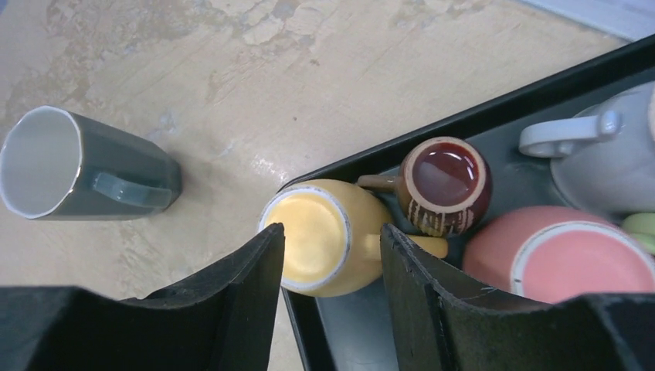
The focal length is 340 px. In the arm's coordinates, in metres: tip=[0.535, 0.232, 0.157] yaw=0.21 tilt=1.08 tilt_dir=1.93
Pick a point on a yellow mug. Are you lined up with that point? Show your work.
Yellow mug: pixel (313, 224)
Where the gripper would land if lowered straight down: (343, 253)
Error right in the picture ≈ -0.016 m
Error up in the picture ≈ 0.016 m
Picture right, in the arm's axes = (cos(yaw), sin(yaw)) = (cos(0.21), sin(0.21)) = (0.978, 0.208)
Picture up, in the arm's axes = (-sin(yaw), cos(yaw)) = (-0.208, 0.978)
Move = error right × picture right + error up × picture up = -0.016 × (0.978, 0.208) + 0.016 × (-0.208, 0.978) = (-0.019, 0.012) m
Target = tip + move = (0.535, 0.232) + (-0.019, 0.012) = (0.516, 0.244) m
Length of the move = √((-0.019)² + 0.012²) = 0.022 m
Lined up (within 0.02 m)? 0.022 ≥ 0.02, so no
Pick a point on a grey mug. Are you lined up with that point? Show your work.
Grey mug: pixel (85, 174)
Where the gripper would land if lowered straight down: (343, 253)
Error right in the picture ≈ -0.179 m
Error up in the picture ≈ 0.056 m
Picture right, in the arm's axes = (cos(yaw), sin(yaw)) = (cos(0.21), sin(0.21)) = (0.978, 0.208)
Picture up, in the arm's axes = (-sin(yaw), cos(yaw)) = (-0.208, 0.978)
Move = error right × picture right + error up × picture up = -0.179 × (0.978, 0.208) + 0.056 × (-0.208, 0.978) = (-0.187, 0.018) m
Target = tip + move = (0.535, 0.232) + (-0.187, 0.018) = (0.348, 0.250) m
Length of the move = √((-0.187)² + 0.018²) = 0.188 m
Lined up (within 0.02 m)? 0.188 ≥ 0.02, so no
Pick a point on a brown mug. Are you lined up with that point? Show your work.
Brown mug: pixel (448, 182)
Where the gripper would land if lowered straight down: (343, 253)
Error right in the picture ≈ 0.055 m
Error up in the picture ≈ 0.037 m
Picture right, in the arm's axes = (cos(yaw), sin(yaw)) = (cos(0.21), sin(0.21)) = (0.978, 0.208)
Picture up, in the arm's axes = (-sin(yaw), cos(yaw)) = (-0.208, 0.978)
Move = error right × picture right + error up × picture up = 0.055 × (0.978, 0.208) + 0.037 × (-0.208, 0.978) = (0.046, 0.048) m
Target = tip + move = (0.535, 0.232) + (0.046, 0.048) = (0.581, 0.280) m
Length of the move = √(0.046² + 0.048²) = 0.066 m
Lined up (within 0.02 m)? 0.066 ≥ 0.02, so no
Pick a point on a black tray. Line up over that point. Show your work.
Black tray: pixel (463, 124)
Where the gripper would land if lowered straight down: (343, 253)
Error right in the picture ≈ 0.074 m
Error up in the picture ≈ 0.097 m
Picture right, in the arm's axes = (cos(yaw), sin(yaw)) = (cos(0.21), sin(0.21)) = (0.978, 0.208)
Picture up, in the arm's axes = (-sin(yaw), cos(yaw)) = (-0.208, 0.978)
Move = error right × picture right + error up × picture up = 0.074 × (0.978, 0.208) + 0.097 × (-0.208, 0.978) = (0.052, 0.110) m
Target = tip + move = (0.535, 0.232) + (0.052, 0.110) = (0.587, 0.342) m
Length of the move = √(0.052² + 0.110²) = 0.122 m
Lined up before the move (within 0.02 m)? 0.122 ≥ 0.02, so no
